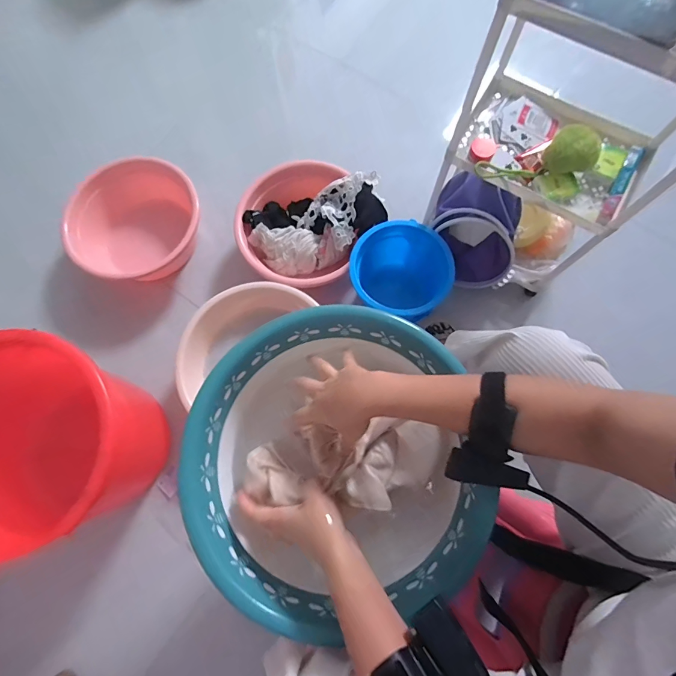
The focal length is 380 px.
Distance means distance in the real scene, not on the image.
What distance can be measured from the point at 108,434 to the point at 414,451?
436mm

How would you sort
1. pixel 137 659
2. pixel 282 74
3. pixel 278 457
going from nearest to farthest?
pixel 278 457 → pixel 137 659 → pixel 282 74

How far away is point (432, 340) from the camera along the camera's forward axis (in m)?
0.480

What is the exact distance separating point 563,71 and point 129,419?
4.098 ft

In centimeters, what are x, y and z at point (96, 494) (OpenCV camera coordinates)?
(-33.3, 21.7, 52.6)

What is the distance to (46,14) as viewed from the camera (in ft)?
4.180

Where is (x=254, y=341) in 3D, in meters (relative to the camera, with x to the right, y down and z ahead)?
(-0.107, 0.005, 0.493)

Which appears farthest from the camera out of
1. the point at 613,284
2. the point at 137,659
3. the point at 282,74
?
the point at 282,74

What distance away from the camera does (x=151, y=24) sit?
55.53 inches

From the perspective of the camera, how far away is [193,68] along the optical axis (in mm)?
1539

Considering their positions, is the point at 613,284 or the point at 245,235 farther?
the point at 613,284

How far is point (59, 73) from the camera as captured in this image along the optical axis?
1386mm

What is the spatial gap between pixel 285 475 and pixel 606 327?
125.4 cm

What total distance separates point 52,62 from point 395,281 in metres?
1.478

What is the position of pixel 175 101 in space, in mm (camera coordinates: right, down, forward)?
(-675, -982, 1601)

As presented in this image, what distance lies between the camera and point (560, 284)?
127.8 cm

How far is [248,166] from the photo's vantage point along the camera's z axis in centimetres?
183.2

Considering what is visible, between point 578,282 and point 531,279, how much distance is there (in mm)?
528

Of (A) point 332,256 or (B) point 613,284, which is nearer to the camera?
(A) point 332,256

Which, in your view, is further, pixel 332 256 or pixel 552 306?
pixel 552 306

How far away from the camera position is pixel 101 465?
0.533 meters

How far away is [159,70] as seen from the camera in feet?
4.974

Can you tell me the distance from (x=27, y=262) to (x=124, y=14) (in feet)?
3.094
